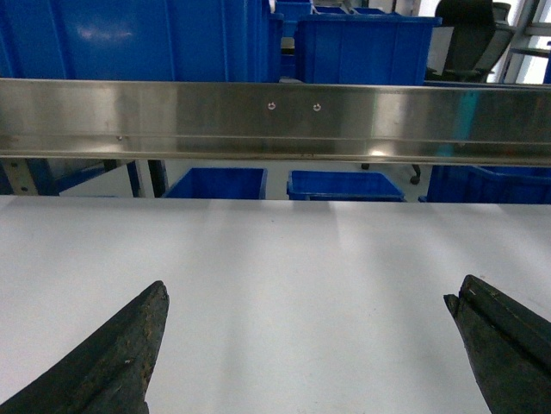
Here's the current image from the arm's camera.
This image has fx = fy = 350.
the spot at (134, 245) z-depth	45 cm
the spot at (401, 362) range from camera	31 cm
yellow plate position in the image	Not visible
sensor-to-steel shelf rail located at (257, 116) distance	44 cm
